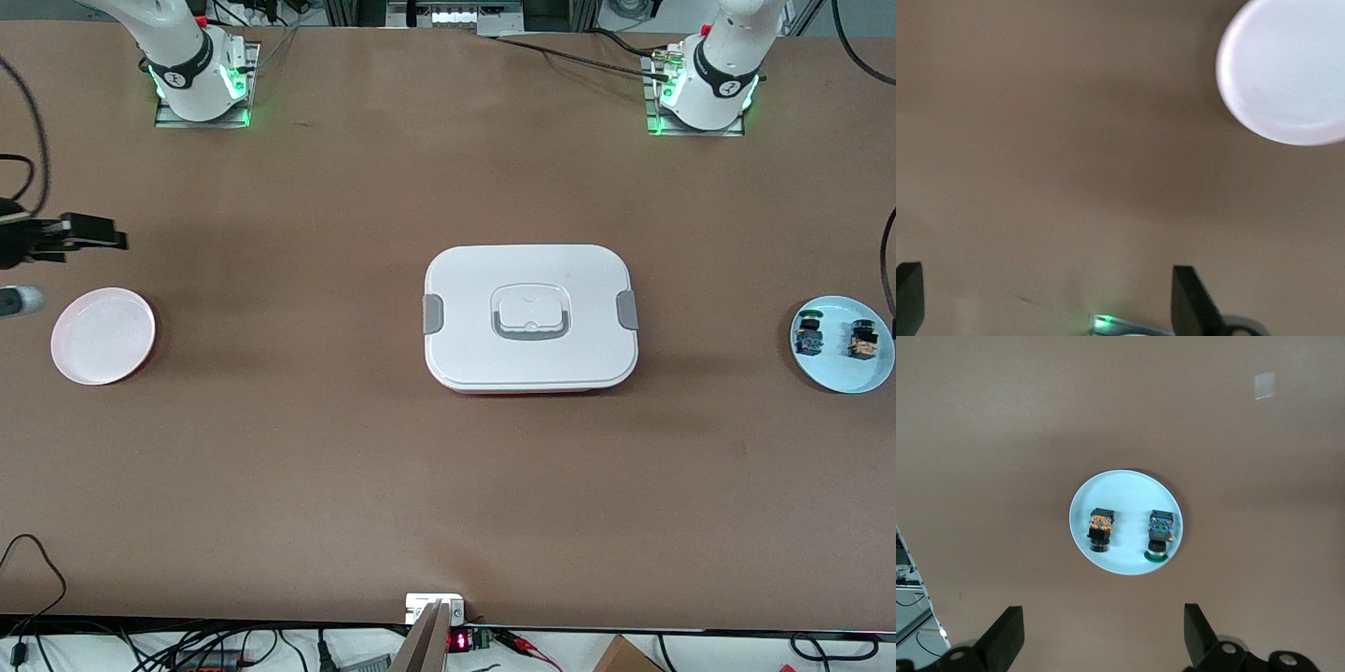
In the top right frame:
I need to move sideways to line up with the pink plate near column 1320, row 57, and the move is 27 centimetres right.
Seen from the hand camera, aiming at the pink plate near column 1320, row 57 calls for a shift up.
